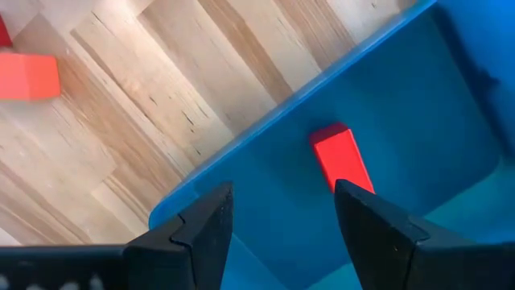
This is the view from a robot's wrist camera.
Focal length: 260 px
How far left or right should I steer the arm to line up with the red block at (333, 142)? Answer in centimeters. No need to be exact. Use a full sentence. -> Measured left/right from the fingertips, the red block at (333, 142) sits 4 cm right.
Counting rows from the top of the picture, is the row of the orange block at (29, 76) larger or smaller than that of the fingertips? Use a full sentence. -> The row number is smaller for the orange block at (29, 76).
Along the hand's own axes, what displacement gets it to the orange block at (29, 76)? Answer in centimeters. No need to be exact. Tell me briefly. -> Shift 17 cm left, 4 cm up and 8 cm forward.
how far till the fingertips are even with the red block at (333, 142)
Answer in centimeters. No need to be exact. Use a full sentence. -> The forward distance from the fingertips along the tool axis to the red block at (333, 142) is 8 cm.
